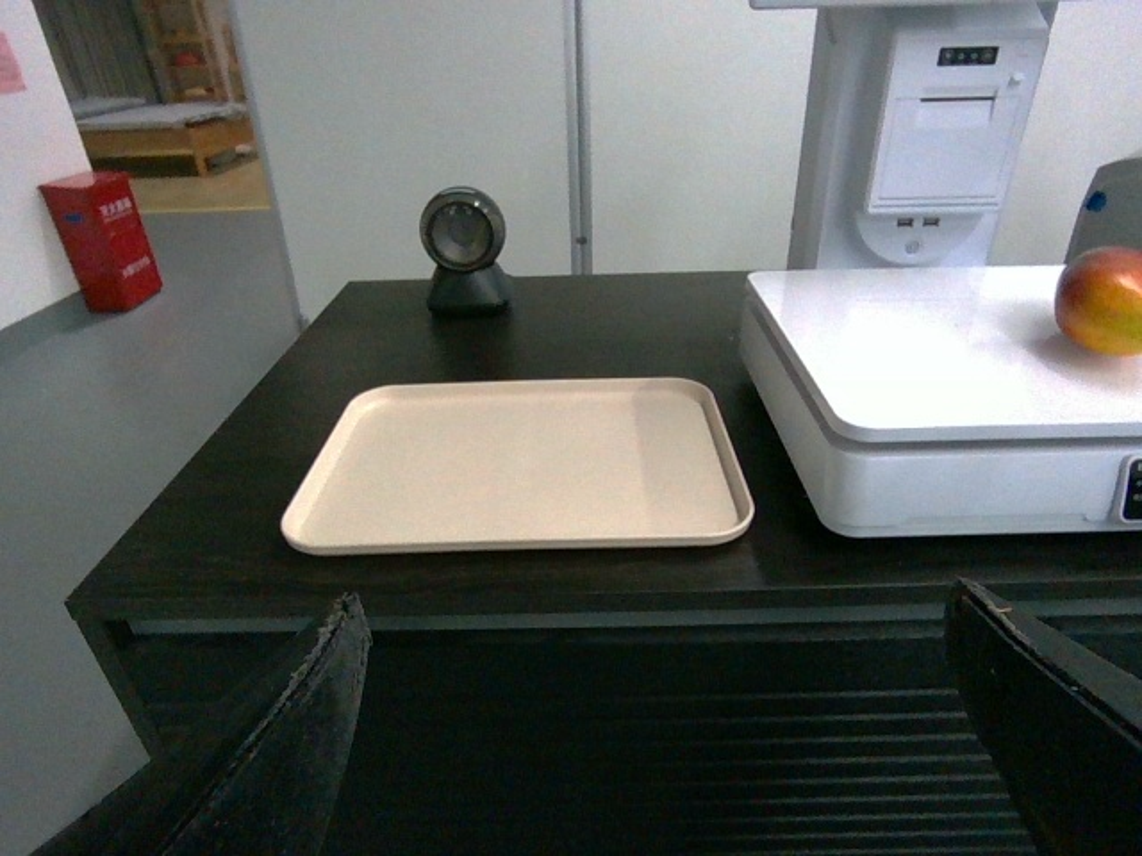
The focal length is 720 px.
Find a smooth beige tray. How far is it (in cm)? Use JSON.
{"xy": [521, 464], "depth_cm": 52.5}
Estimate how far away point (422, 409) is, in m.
0.61
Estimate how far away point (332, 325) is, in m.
0.78
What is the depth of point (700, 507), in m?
0.47
